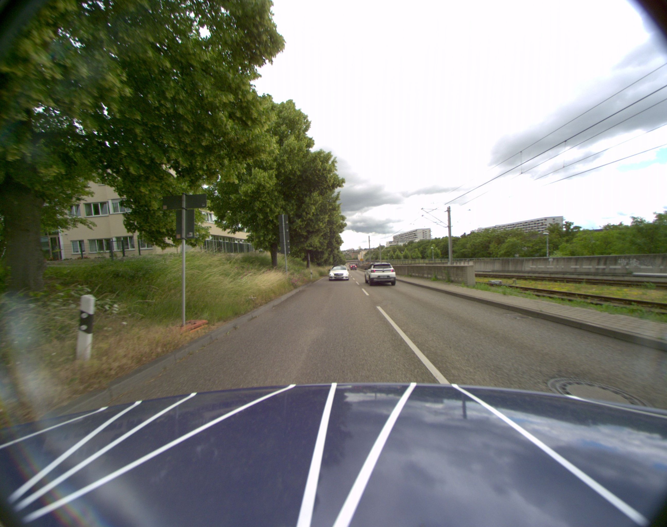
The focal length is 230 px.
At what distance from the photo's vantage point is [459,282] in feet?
43.4

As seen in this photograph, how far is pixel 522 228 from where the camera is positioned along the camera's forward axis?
67.2 metres

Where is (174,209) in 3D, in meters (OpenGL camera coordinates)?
(-3.39, 1.19, -4.94)

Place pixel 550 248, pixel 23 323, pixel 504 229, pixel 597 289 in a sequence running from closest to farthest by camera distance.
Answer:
pixel 23 323, pixel 597 289, pixel 550 248, pixel 504 229

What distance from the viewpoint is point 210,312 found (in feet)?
22.0

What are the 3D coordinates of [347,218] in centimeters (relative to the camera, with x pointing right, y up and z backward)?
(179, 686, -3368)

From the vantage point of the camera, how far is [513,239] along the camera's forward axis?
2391 inches

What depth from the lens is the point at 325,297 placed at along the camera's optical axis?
38.5ft

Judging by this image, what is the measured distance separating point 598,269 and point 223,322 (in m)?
23.9

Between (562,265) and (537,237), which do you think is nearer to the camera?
(562,265)

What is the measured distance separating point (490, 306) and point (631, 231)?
25946 mm

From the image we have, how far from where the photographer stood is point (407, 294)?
11.8 meters

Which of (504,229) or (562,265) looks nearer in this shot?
(562,265)

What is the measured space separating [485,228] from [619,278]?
7112 centimetres

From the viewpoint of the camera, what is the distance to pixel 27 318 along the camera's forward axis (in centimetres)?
349

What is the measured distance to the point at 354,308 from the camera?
8.70 meters

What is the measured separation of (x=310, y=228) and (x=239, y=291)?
28.0ft

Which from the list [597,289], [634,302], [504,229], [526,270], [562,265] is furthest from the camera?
[504,229]

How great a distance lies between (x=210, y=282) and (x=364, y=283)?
40.3 feet

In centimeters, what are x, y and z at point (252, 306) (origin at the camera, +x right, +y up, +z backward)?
(-283, -137, -801)

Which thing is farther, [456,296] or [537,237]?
[537,237]

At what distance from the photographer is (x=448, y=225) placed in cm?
2528

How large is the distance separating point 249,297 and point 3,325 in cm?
492
